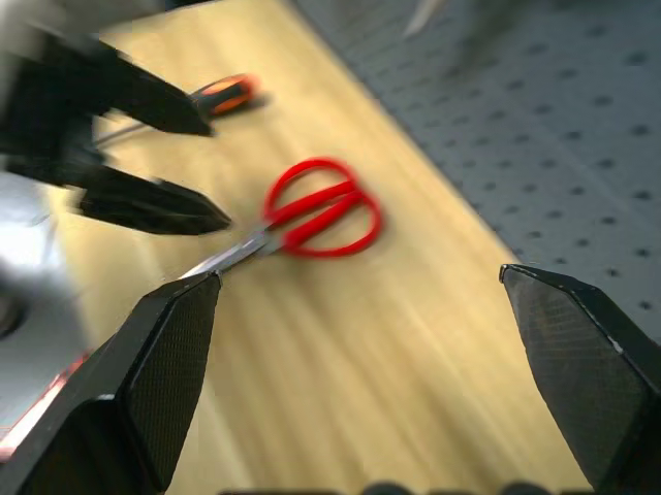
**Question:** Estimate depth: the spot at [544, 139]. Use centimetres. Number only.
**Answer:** 24.4

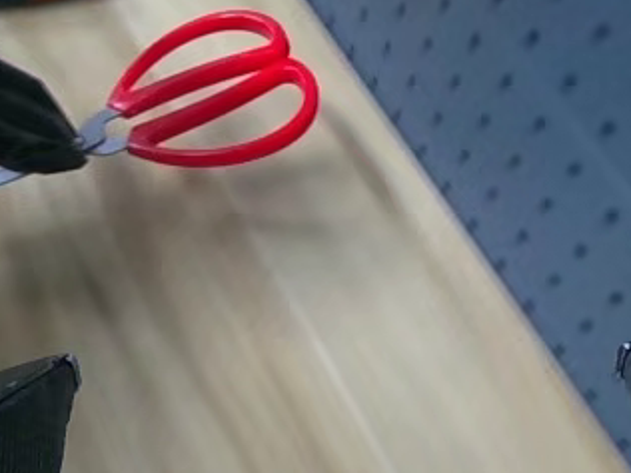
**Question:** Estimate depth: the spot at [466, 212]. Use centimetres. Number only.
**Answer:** 38.0

